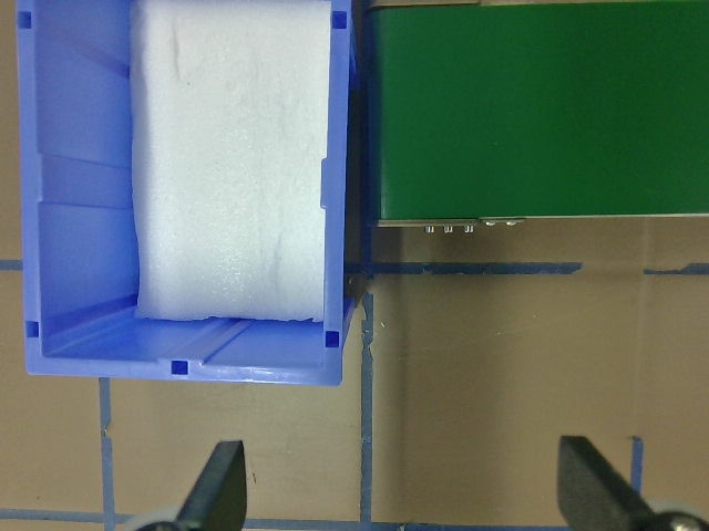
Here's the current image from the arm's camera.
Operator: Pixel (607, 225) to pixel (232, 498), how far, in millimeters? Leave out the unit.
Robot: 394
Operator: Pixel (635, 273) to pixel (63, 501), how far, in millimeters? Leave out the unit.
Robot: 555
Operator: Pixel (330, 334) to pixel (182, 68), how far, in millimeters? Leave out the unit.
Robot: 255
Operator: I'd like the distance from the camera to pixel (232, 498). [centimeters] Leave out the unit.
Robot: 13.3
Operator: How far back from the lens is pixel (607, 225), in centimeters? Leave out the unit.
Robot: 42.9
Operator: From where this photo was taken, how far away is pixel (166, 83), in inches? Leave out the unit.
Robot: 16.2
